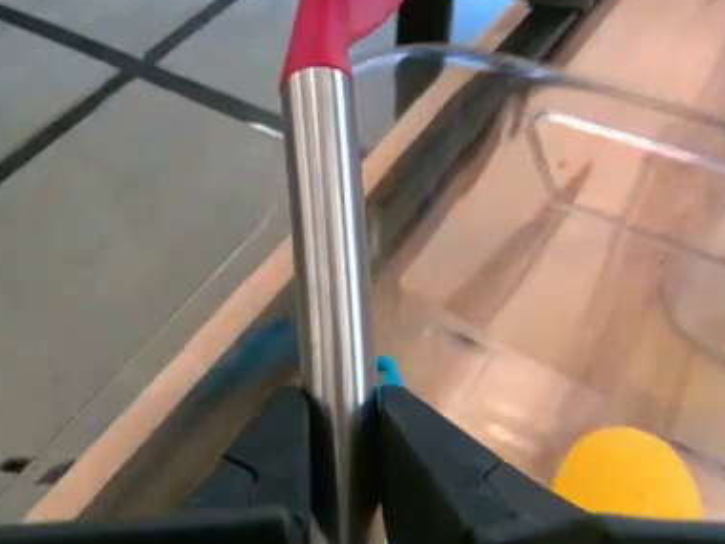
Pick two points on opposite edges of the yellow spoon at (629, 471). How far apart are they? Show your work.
Real span ≈ 3.8 cm
Edges: (561, 465), (692, 477)
Span in pixels = √((692 − 561)² + (477 − 465)²) = 132 px
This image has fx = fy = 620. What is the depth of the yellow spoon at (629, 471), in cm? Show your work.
Distance = focal length × real span ÷ span in pixels = 620 × 3.8 ÷ 132 = 17.8 cm
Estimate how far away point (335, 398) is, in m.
0.096
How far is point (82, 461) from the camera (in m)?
0.196
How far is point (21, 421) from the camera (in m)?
1.208
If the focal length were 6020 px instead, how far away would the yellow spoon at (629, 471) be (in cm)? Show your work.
Distance = focal length × real span ÷ span in pixels = 6020 × 3.8 ÷ 132 = 173.3 cm
